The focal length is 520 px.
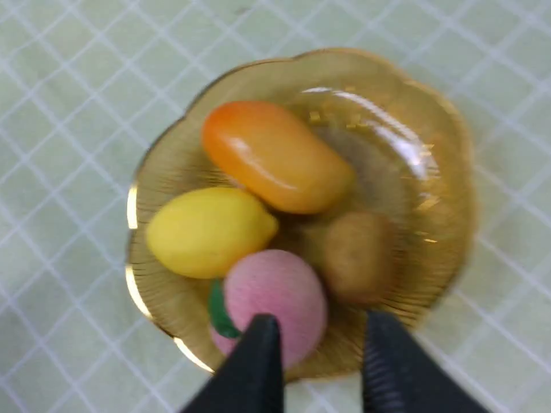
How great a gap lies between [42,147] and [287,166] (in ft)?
0.710

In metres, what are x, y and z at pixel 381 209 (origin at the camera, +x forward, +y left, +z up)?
(0.333, -0.069, -0.002)

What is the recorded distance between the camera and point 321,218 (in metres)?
0.334

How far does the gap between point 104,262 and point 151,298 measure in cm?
7.0

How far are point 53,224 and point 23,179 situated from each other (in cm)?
4.7

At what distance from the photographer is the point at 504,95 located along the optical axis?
0.350 m

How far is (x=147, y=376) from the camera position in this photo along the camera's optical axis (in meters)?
0.342

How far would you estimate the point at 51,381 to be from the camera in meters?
0.352

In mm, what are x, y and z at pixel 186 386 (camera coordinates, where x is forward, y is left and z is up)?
(335, 57, -115)

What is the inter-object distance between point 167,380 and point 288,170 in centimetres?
15.7

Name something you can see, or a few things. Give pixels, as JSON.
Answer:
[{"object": "fuzzy pink peach", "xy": [275, 287]}]

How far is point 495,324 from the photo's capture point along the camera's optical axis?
0.313 metres

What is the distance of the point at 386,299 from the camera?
12.29 inches

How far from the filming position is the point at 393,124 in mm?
344

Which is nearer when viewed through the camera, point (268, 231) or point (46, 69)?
point (268, 231)

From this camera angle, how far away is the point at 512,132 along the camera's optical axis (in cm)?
34.2
